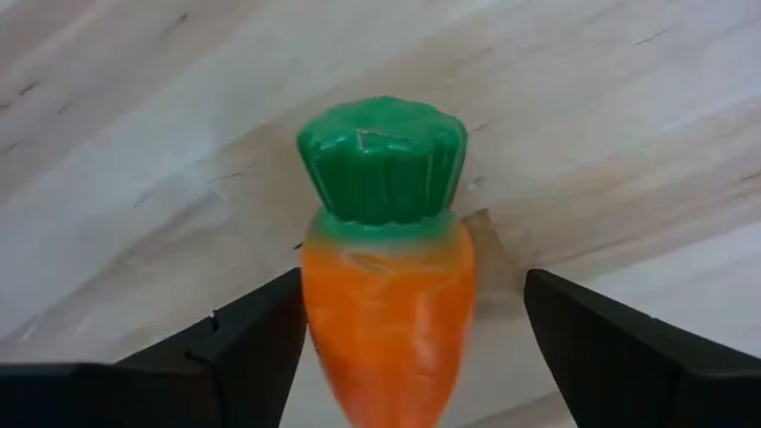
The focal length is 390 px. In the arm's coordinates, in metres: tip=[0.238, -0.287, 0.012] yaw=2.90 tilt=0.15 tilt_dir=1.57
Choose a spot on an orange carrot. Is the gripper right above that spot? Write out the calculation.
Orange carrot: pixel (387, 310)
Going straight down, the gripper lands at: (419, 285)
Error right in the image ≈ -0.009 m
Error up in the image ≈ 0.005 m (measured in the arm's xy plane; from this camera angle, the point appears below the landing spot)
Image right, in the arm's axes = (cos(yaw), sin(yaw)) = (cos(2.90), sin(2.90)) = (-0.971, 0.239)
Image up, in the arm's axes = (-sin(yaw), cos(yaw)) = (-0.239, -0.971)
Move = error right * image right + error up * image up = -0.009 * (-0.971, 0.239) + 0.005 * (-0.239, -0.971) = (0.008, -0.007) m
New position = tip + move = (0.238, -0.287) + (0.008, -0.007) = (0.246, -0.294) m
Distance to move = sqrt(0.008^2 + (-0.007)^2) = 0.011 m
Lined up (within 0.02 m)? 0.011 < 0.02, so yes
